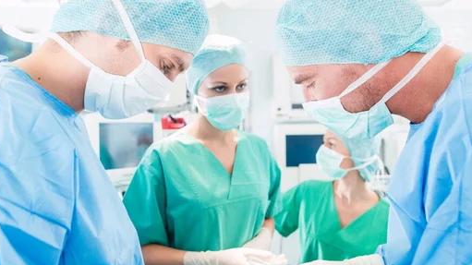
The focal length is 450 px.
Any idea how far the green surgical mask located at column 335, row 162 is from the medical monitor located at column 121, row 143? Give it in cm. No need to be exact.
76 cm

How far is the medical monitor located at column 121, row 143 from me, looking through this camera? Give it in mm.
1621 mm

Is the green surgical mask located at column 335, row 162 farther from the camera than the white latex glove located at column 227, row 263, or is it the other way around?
The green surgical mask

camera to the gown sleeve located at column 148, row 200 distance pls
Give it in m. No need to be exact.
1.05 m

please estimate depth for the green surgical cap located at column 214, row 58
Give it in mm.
1128 mm

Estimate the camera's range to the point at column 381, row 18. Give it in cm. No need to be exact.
74 cm

